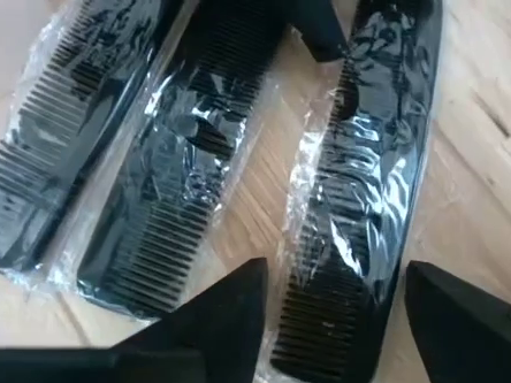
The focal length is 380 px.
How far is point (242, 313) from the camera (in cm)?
7.8
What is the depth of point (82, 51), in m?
0.10
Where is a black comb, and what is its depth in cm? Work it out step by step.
Position in the image: (337, 300)
Edge pixels: (315, 180), (412, 203)
Span in pixels = √((412 − 315)² + (203 − 180)²) = 100 px
True span ≈ 2.6 cm
Distance from the camera = focal length × true span ÷ span in pixels = 380 × 2.6 ÷ 100 = 9.9 cm
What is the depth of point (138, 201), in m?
0.10
